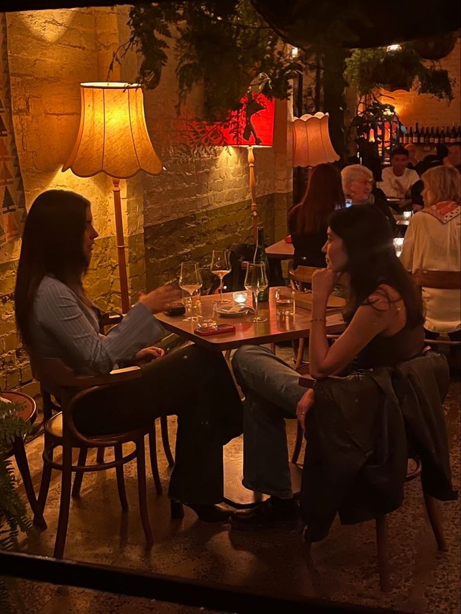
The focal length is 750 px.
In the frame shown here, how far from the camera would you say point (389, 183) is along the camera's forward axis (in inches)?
60.2

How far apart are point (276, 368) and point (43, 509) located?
88 cm

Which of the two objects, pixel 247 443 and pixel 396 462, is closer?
pixel 396 462

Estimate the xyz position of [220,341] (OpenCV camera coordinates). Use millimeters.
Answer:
(-30, 101, 2186)

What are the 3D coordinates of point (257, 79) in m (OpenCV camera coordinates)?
(0.05, -0.38, 1.26)

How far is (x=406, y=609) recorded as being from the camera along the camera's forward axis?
194cm

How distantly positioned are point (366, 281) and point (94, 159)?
1396 mm

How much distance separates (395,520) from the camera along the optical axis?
2.34m

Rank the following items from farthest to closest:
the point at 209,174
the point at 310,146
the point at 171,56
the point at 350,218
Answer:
the point at 310,146 → the point at 209,174 → the point at 350,218 → the point at 171,56

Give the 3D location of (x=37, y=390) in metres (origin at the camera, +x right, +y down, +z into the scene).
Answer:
(-0.79, 0.34, 3.05)

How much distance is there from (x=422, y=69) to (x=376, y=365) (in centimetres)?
84

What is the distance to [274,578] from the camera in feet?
6.82

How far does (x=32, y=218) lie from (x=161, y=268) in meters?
1.07

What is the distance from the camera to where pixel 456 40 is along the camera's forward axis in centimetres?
106

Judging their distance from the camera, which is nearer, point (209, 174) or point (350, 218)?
point (350, 218)

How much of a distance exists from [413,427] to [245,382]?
0.54m

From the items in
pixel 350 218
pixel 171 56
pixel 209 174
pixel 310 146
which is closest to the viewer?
pixel 171 56

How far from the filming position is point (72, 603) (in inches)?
78.5

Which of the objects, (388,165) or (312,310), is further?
(312,310)

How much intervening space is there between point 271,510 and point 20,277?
3.37 ft

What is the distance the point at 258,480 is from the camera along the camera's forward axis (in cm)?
224

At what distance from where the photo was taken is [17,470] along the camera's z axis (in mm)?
2688

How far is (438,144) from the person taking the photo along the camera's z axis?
1437 mm
